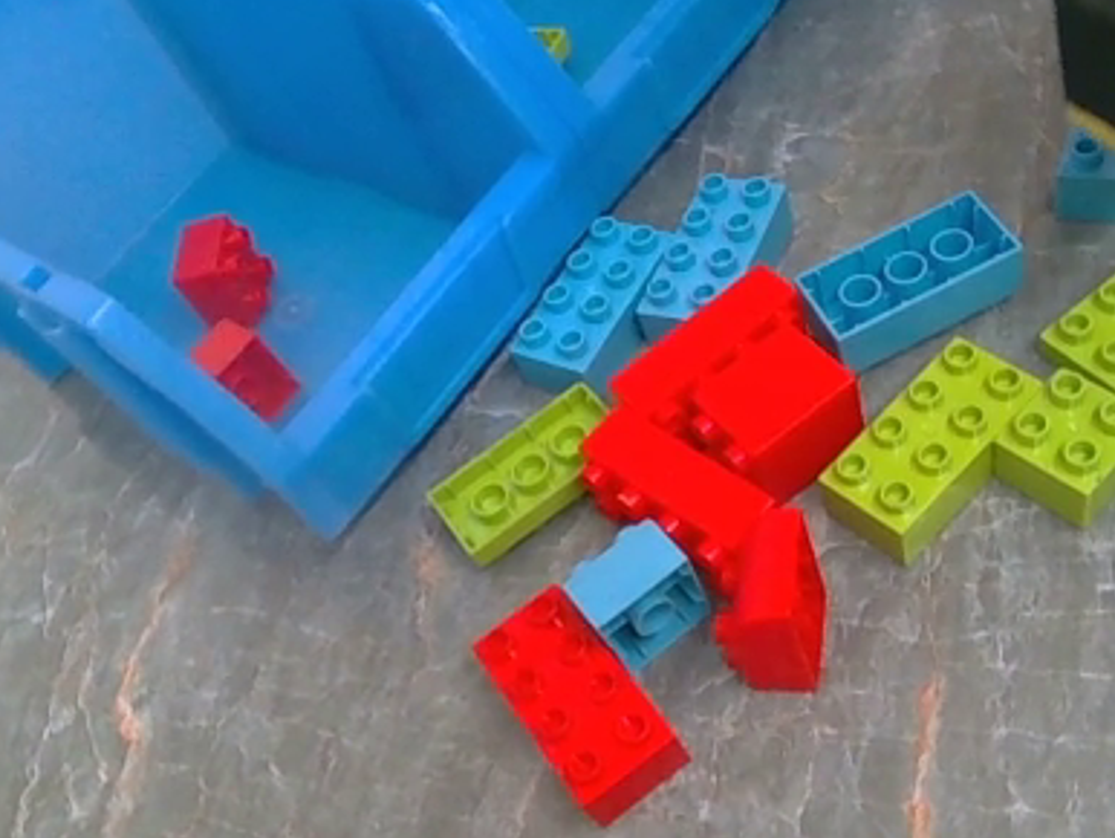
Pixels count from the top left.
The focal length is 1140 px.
Operator: Suppose the wrist-camera picture is spun 180 degrees. Of the small red lego located at (x=596, y=723) or the light blue brick located at (x=896, y=290), which ends up closer to the image's top?
Robot: The small red lego.
Operator: Working up from the photo's lower edge, would the light blue brick located at (x=896, y=290) be met sooner than the small red lego located at (x=596, y=723)?
Robot: No.
Operator: Which would a vertical shutter slit moving right-to-left across the frame expose last, the small red lego located at (x=596, y=723) or the light blue brick located at (x=896, y=290)?
Robot: The small red lego.
Operator: To slide the small red lego located at (x=596, y=723) away from the light blue brick located at (x=896, y=290), which way should I push it, right or left, from the camera's view?
Robot: Left.
